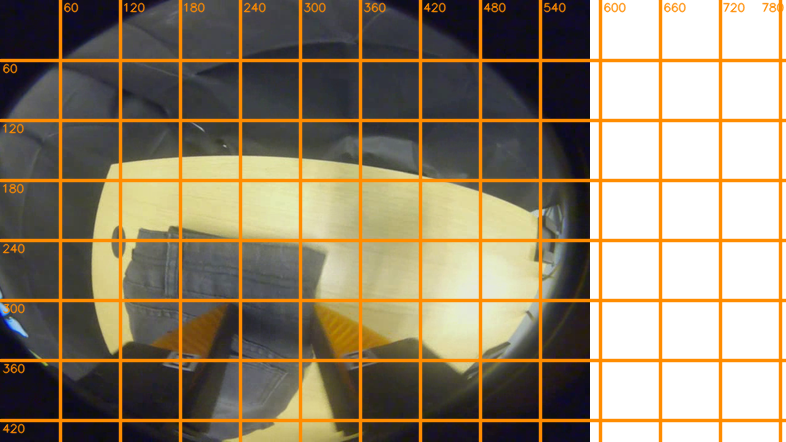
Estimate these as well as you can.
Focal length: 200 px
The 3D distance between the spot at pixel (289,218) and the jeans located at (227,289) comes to 84mm.
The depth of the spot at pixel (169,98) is 369mm.
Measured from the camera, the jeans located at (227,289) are 137mm away.
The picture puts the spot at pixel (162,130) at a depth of 458mm.
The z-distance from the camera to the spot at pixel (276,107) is 477mm.
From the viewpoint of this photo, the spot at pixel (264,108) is 480mm away.
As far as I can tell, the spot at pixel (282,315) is 133mm from the camera.
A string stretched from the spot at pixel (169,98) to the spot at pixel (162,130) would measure 130mm.
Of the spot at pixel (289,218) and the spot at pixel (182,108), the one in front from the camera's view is the spot at pixel (289,218).
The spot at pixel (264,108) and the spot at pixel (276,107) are 38mm apart.
